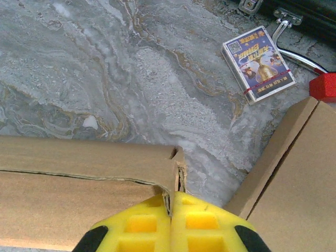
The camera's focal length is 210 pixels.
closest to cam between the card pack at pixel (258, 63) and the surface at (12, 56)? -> That would be the card pack at pixel (258, 63).
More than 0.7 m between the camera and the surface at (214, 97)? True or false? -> false
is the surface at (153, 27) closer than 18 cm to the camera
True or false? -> false
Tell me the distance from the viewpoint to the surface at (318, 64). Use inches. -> About 10.3 in.
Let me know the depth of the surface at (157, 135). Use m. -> Roughly 0.273 m from the viewpoint.
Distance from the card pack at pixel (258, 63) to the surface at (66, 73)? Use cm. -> About 26.3 cm.
